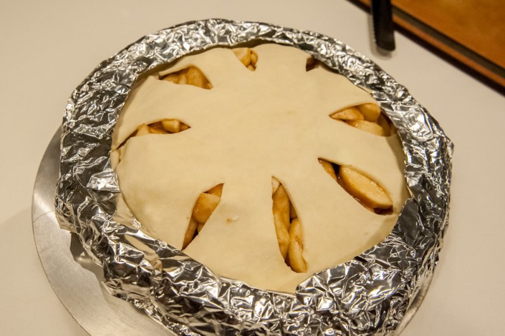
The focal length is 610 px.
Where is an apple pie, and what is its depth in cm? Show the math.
Position in the image: (260, 163)
Opposite edges: (116, 130), (404, 198)
Span in pixels = √((404 − 116)² + (198 − 130)²) = 296 px
Actual span ≈ 18.5 cm
Depth = focal length × actual span ÷ span in pixels = 610 × 18.5 ÷ 296 = 38.1 cm
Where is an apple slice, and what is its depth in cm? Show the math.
Position in the image: (364, 189)
Opposite edges: (339, 171), (391, 208)
Span in pixels = √((391 − 339)² + (208 − 171)²) = 64 px
Actual span ≈ 4.0 cm
Depth = focal length × actual span ÷ span in pixels = 610 × 4.0 ÷ 64 = 38.1 cm
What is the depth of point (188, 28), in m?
0.456
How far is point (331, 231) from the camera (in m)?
0.367
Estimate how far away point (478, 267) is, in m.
0.438
